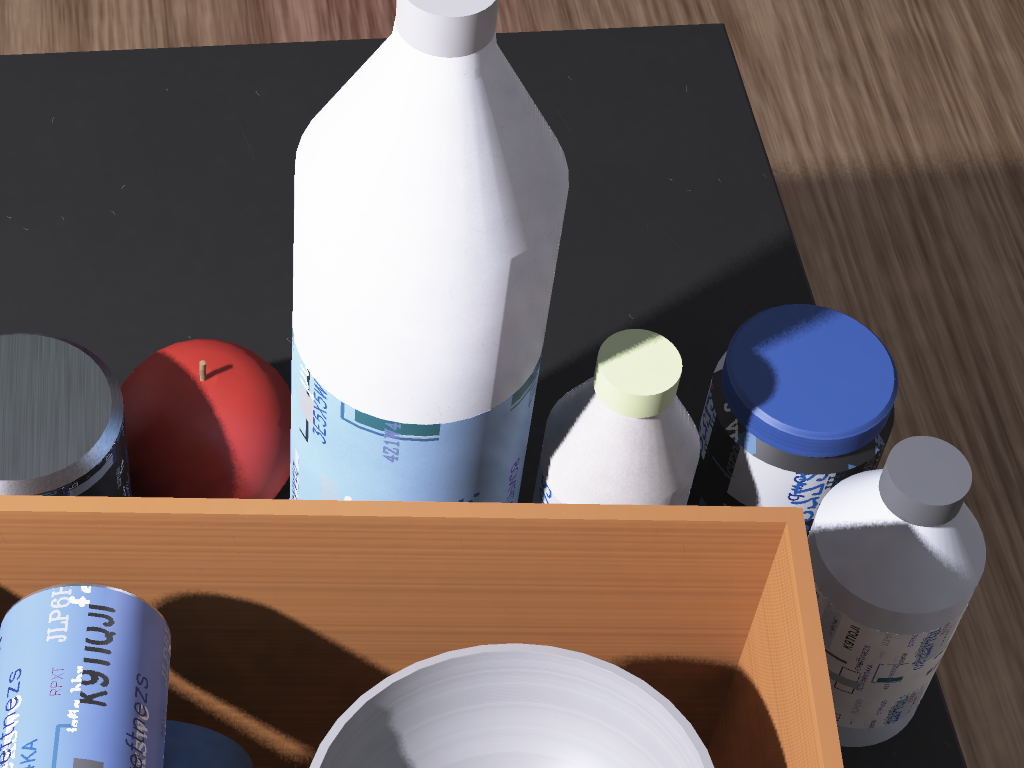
> closest to cam between point (990,95) and point (726,620)? Answer in a sentence.
Point (726,620) is nearer the lens.
> Does the camera see the bottle at (423,268) at a greater distance than point (784,21)? True or false?
False.
> At what distance from the camera does point (83,188) appear, in centimeters? Answer in a sentence.
That's 97 cm.
> I'd like to know how much farther point (295,131) is than point (417,560) from where the camera is. In centimeters, please. Answer in a sentence.
Point (295,131) sits 32 cm further back.
> Which has the lower depth value, point (33,231) or the jar at (794,410)? Tell me briefly.
The jar at (794,410), it seems.
> Estimate, in the real 3D scene, the distance from point (417,560) to the bottle at (423,268). In centimeters, please. Answer in a sentence.
They're about 10 cm apart.
> Next, the distance between point (990,95) and the jar at (794,410). In centimeters, please. Tell me briefly.
Close to 133 cm.
